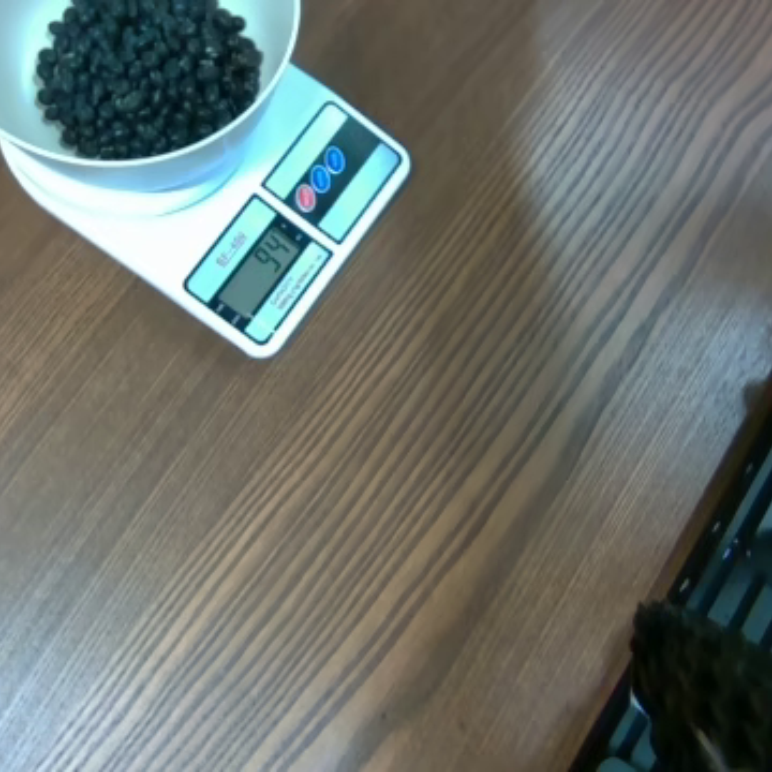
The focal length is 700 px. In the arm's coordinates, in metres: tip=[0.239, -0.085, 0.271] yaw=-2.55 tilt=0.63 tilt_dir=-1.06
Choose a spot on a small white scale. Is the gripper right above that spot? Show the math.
Small white scale: at (243, 254)
Going straight down, the gripper lands at: (293, 538)
Error right in the image: about -0.030 m
Error up in the image: about 0.153 m
Image right, in the arm's axes = (cos(yaw), sin(yaw)) = (cos(-2.55), sin(-2.55)) = (-0.830, -0.558)
Image up, in the arm's axes = (-sin(yaw), cos(yaw)) = (0.558, -0.830)
Move = error right * image right + error up * image up = -0.030 * (-0.830, -0.558) + 0.153 * (0.558, -0.830) = (0.110, -0.110) m
Target = tip + move = (0.239, -0.085) + (0.110, -0.110) = (0.349, -0.195) m
Length of the move = sqrt(0.110^2 + (-0.110)^2) = 0.156 m
Lined up (within 0.02 m)? 0.156 >= 0.02, so no
